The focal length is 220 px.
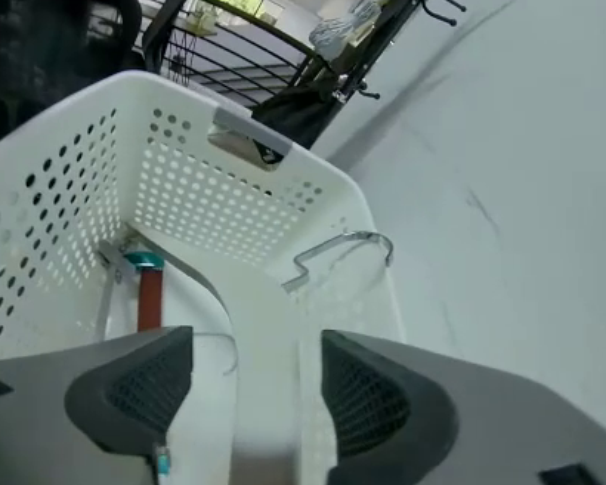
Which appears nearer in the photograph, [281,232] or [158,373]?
[158,373]

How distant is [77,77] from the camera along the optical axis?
0.752ft

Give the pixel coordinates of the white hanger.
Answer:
[262,296]

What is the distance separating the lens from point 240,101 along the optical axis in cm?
221.3

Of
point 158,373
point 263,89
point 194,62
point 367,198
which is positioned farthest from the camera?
point 263,89

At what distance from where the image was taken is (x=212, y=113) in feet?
0.590

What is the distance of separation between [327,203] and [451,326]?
1.156 feet

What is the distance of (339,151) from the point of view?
1.022 m

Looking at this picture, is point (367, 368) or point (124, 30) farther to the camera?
point (124, 30)

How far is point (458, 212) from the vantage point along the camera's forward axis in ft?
1.510

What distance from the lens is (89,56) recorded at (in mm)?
213

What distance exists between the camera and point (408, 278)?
0.521 meters

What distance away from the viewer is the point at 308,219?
0.290 metres

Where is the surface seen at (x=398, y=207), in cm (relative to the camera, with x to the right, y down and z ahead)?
(26.8, -9.2, 61.9)

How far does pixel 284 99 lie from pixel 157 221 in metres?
0.532

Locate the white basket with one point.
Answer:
(2, 249)

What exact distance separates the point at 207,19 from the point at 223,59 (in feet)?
1.972

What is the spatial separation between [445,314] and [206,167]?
488 millimetres

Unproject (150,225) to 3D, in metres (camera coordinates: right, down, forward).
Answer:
(-0.211, -0.021, 0.265)
